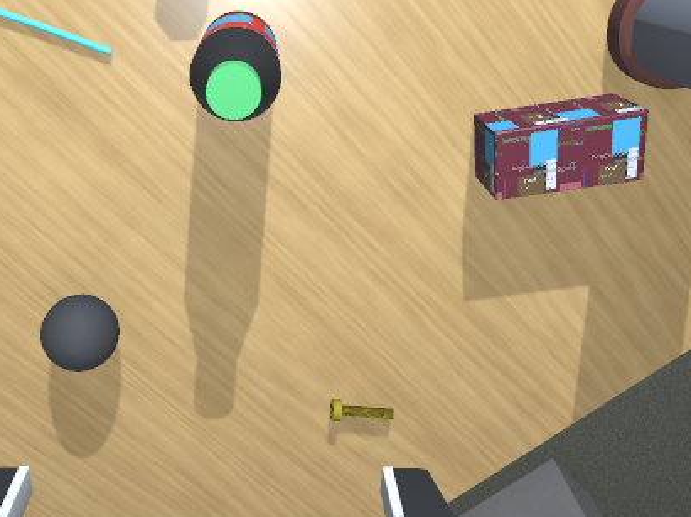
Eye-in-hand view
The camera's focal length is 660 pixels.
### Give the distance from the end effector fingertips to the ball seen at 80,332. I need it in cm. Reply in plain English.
Straight-line range from the fingertips to the ball seen at 80,332: 39.4 cm.

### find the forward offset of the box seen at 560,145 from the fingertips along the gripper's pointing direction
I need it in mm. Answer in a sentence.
The fingertips would draw level with the box seen at 560,145 after a forward move of 333 mm.

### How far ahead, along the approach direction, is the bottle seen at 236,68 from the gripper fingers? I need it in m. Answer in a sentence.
The forward offset of the bottle seen at 236,68 from the gripper's fingertips along the gripper's pointing direction is 0.251 m.

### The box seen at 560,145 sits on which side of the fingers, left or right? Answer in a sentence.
Compared with the jaws, the box seen at 560,145 is off to the right.

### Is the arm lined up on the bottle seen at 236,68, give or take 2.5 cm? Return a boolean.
False

